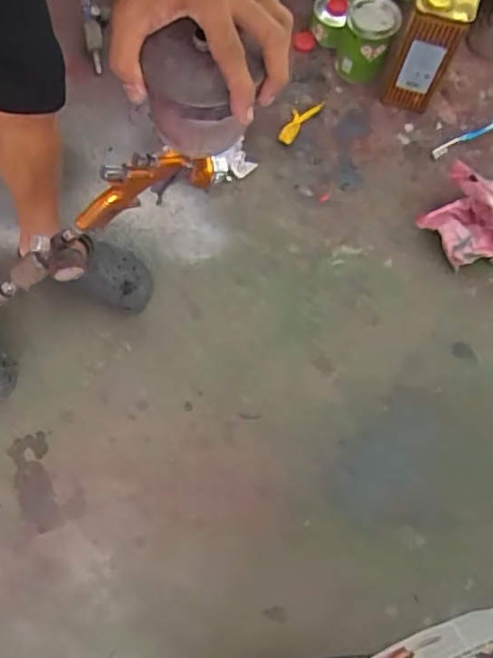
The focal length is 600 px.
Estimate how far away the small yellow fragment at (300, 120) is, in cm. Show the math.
Opposite edges: (322, 101), (284, 145)
Physical size ≈ 12.8 cm
Size in the image = √((322 - 284)² + (145 - 101)²) = 58 px
Depth = focal length × physical size / size in the image = 600 × 12.8 / 58 = 132.4 cm
